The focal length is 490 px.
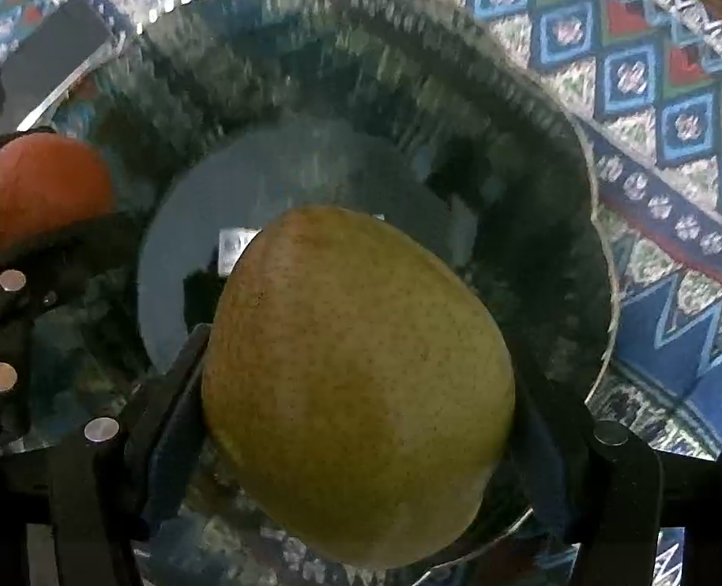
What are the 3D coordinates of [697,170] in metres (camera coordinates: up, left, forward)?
(0.046, -0.144, 0.166)

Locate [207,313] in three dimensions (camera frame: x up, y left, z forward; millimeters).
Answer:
(-10, 66, 205)

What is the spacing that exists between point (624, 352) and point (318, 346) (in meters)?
0.133

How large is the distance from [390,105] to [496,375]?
15.2 cm

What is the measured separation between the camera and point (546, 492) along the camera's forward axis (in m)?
0.078

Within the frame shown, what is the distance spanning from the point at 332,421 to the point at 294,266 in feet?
0.090

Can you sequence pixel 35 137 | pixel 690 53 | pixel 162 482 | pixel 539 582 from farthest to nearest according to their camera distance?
pixel 690 53 → pixel 539 582 → pixel 35 137 → pixel 162 482

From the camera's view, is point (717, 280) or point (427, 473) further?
point (717, 280)

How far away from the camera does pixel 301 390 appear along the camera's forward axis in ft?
0.256

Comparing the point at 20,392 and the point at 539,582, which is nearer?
the point at 20,392

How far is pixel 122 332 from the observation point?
0.211 meters

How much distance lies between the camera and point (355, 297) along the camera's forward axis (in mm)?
81

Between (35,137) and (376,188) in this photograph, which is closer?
(35,137)

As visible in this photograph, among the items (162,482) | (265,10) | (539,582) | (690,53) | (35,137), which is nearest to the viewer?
(162,482)

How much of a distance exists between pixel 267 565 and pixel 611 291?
0.170 metres

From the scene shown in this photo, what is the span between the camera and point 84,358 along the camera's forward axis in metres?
0.207

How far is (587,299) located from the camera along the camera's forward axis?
0.440ft

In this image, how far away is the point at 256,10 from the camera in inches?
7.94

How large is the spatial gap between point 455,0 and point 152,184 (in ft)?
0.567

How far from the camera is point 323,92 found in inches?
8.28

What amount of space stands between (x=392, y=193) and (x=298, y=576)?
0.168 metres

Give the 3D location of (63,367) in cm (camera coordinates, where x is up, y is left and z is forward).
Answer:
(-4.2, 14.3, 20.5)

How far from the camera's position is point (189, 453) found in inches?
3.44
